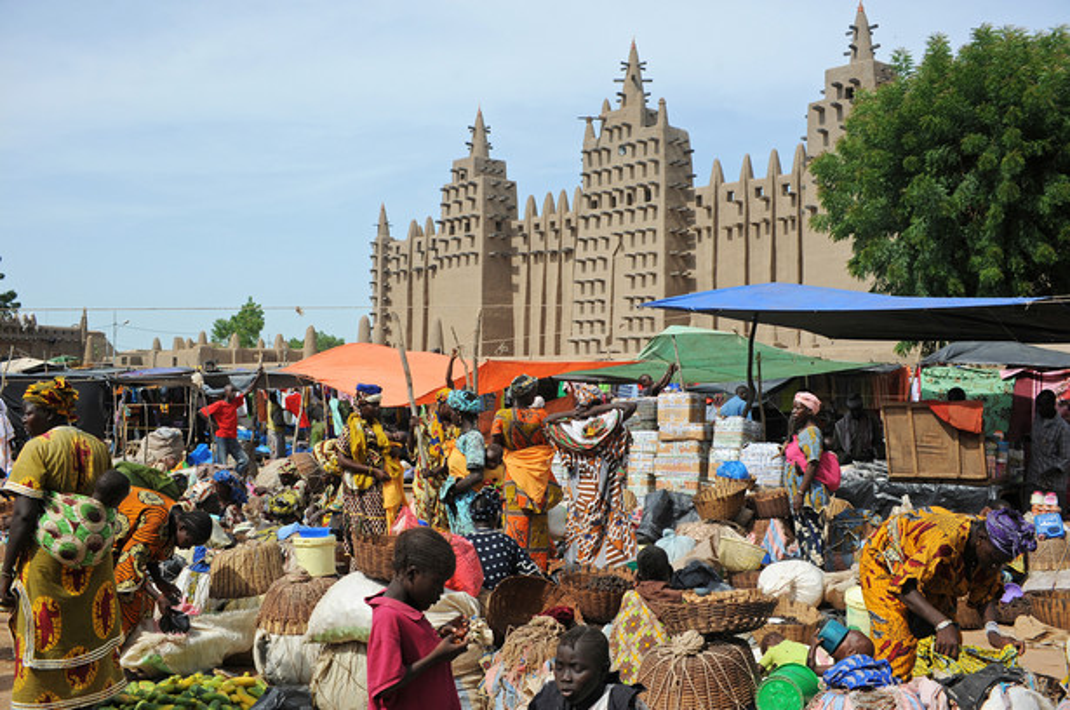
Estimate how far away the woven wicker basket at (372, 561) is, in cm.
541.0
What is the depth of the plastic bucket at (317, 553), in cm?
647.3
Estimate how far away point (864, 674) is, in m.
3.957
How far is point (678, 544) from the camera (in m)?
8.547
